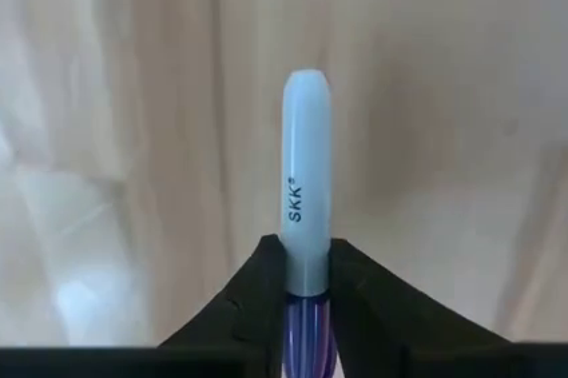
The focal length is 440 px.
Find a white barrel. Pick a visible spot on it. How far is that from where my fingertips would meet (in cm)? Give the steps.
Where the fingertips would meet: at (305, 252), depth ≈ 10.9 cm
White barrel: at (305, 205), depth ≈ 9.3 cm
Ahead = object depth - fingertip depth = 9.3 - 10.9 = -1.6 cm
Right of the fingertips ≈ -0.2 cm
Down from the fingertips ≈ -1.3 cm
Distance = sqrt(ahead^2 + right^2 + down^2) = sqrt((-1.6)^2 + (-0.2)^2 + (-1.3)^2) = 2.1 cm
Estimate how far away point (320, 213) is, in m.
0.094
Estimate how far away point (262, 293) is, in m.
0.075
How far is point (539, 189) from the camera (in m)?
0.100
